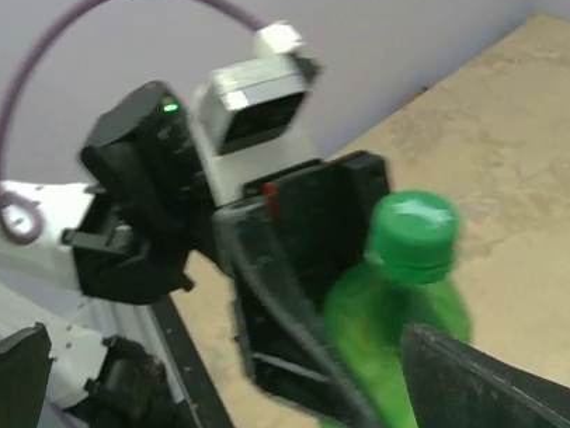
> Judging by the image, how wide do you think the green cap at (x=414, y=218) is? (in inches) A rough figure will do.
In reality, the green cap at (x=414, y=218) is 1 inch wide.
> What's the camera depth reading for the green bottle at (x=378, y=309)? (in inches) A rough figure will do.
The green bottle at (x=378, y=309) lies at roughly 10 inches from the camera.
> What's the depth of the green cap at (x=414, y=218) in this frame? (in inches) A rough figure will do.
In camera coordinates, the green cap at (x=414, y=218) has a depth of 8 inches.
